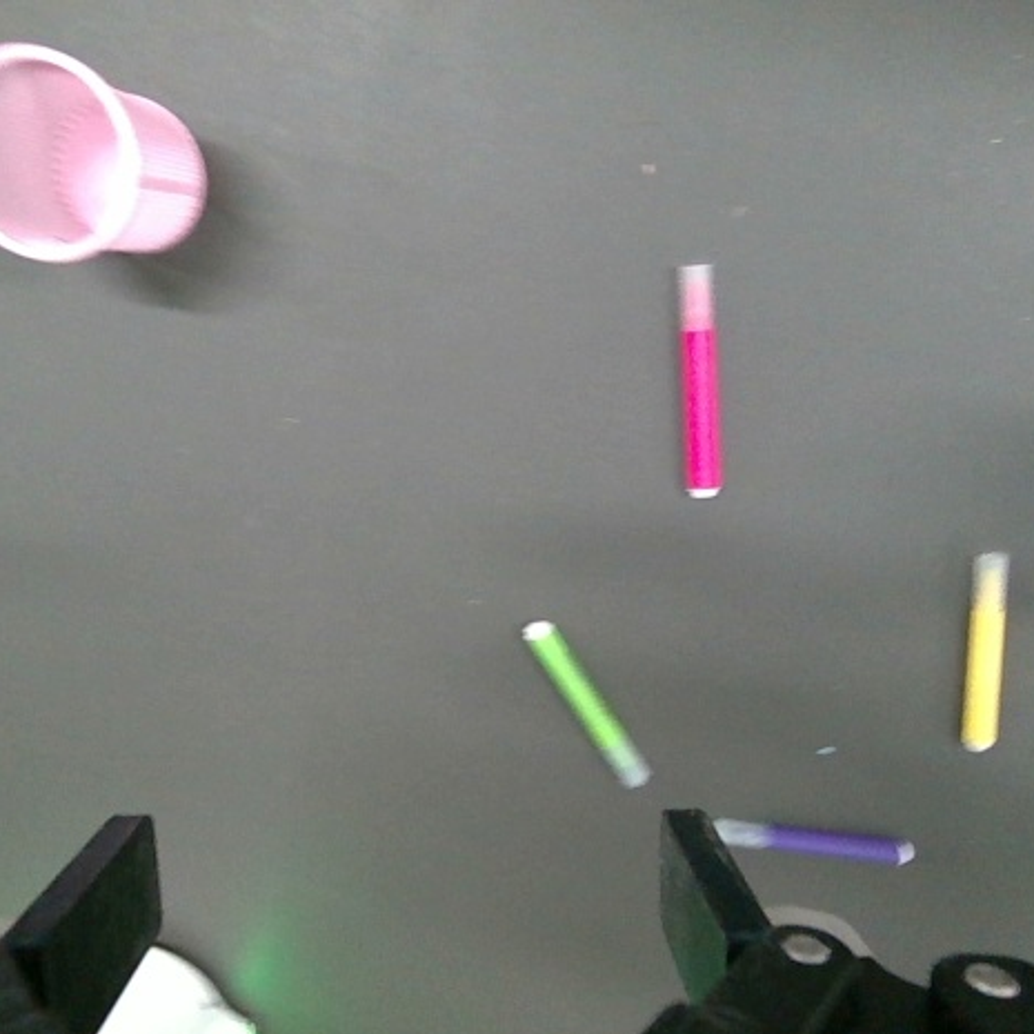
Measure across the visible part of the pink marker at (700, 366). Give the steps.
Actual size ≈ 13.1 cm
Opposite edges: (698, 265), (704, 496)
Apparent size = sqrt((704 - 698)^2 + (496 - 265)^2) = 231 px
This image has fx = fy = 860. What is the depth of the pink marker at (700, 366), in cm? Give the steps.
Distance from the camera = focal length * actual size / apparent size = 860 * 13.1 / 231 = 48.8 cm
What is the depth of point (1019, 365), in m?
0.48
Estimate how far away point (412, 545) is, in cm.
53.9
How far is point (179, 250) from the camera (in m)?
0.49
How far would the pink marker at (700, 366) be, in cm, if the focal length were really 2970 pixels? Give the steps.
Distance from the camera = focal length * actual size / apparent size = 2970 * 13.1 / 231 = 168.4 cm
